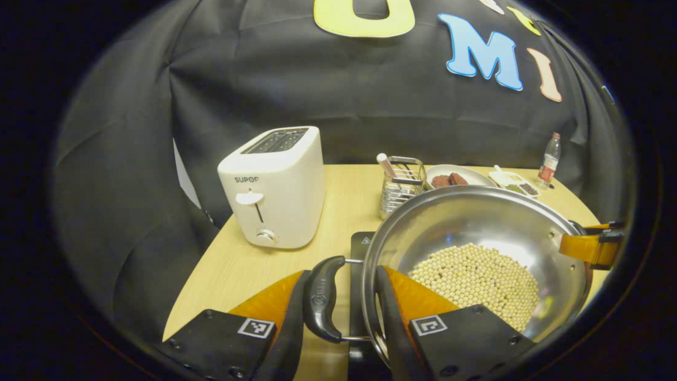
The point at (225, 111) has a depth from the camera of 49.4cm.
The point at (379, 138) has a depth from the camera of 57.2cm.
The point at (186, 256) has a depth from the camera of 42.7cm.
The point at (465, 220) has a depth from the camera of 22.0cm.
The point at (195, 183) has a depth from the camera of 62.4cm.
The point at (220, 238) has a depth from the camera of 33.7cm.
